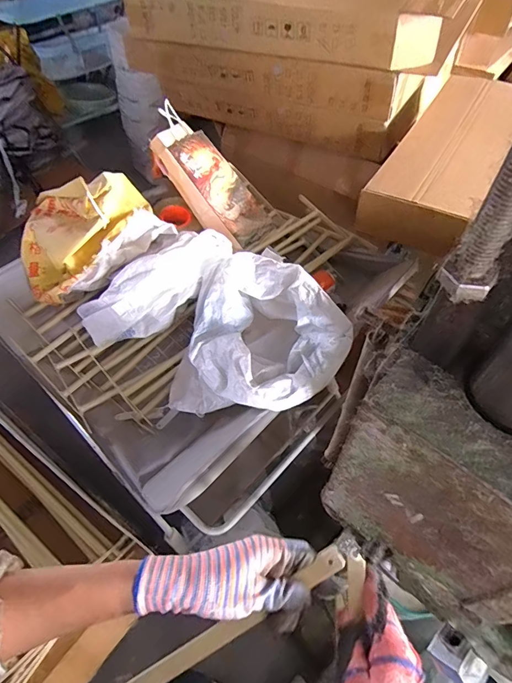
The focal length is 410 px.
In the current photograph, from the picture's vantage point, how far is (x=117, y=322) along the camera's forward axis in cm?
81.1

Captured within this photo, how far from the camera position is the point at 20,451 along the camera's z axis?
1.495 metres

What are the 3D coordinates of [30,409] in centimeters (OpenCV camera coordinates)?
(-122.9, 36.8, 225.0)

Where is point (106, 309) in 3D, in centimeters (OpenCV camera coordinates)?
(-29.0, -6.2, 80.0)

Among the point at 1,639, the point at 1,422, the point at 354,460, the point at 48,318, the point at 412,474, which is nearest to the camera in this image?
the point at 412,474

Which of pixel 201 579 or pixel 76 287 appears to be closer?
pixel 201 579

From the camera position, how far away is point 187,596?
1.139ft

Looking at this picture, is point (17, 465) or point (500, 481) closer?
point (500, 481)

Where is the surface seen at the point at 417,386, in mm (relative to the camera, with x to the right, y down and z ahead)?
(60, 17, 154)

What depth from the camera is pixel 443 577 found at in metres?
0.192

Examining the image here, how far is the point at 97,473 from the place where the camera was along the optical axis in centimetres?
219.0

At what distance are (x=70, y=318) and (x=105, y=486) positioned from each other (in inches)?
59.52

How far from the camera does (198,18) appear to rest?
1.132 meters

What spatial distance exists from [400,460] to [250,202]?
0.941m

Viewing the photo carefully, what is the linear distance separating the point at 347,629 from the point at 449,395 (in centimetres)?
30.2

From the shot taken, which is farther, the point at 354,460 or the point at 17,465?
the point at 17,465

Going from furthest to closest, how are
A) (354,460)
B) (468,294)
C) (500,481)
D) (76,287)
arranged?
(76,287) → (354,460) → (500,481) → (468,294)

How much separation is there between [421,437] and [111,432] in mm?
804

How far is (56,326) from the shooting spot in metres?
0.935

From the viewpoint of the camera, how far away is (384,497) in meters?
0.187

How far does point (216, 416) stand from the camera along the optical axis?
81.6 cm

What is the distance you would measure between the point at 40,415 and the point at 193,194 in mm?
1814
